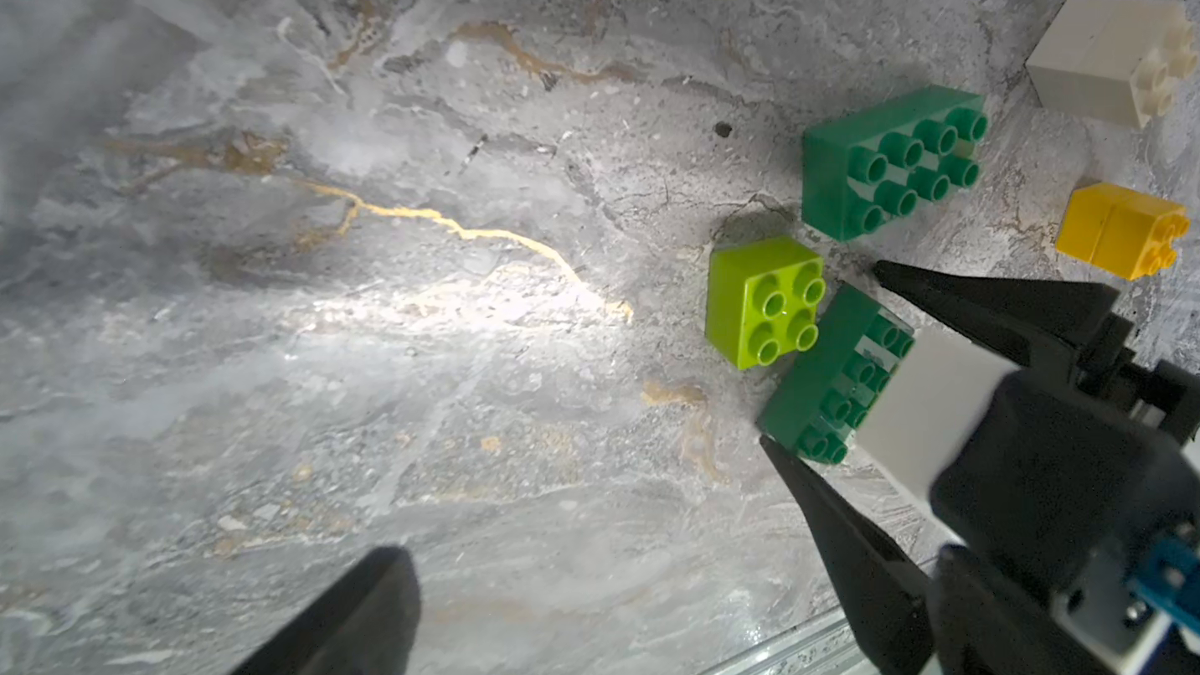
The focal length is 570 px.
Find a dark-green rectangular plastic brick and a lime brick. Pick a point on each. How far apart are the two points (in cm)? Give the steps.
Dark-green rectangular plastic brick: at (823, 399), depth ~ 20.8 cm
Lime brick: at (767, 286), depth ~ 16.5 cm
Difference in the image plane ~ 4.8 cm
Depth difference = 20.8 - 16.5 = 4.3 cm
Total distance = sqrt(difference in the image plane**2 + depth difference**2) = sqrt(4.8**2 + 4.3**2) = 6.4 cm
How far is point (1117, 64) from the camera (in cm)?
19.8
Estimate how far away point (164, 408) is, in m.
0.12
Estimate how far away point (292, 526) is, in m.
0.14
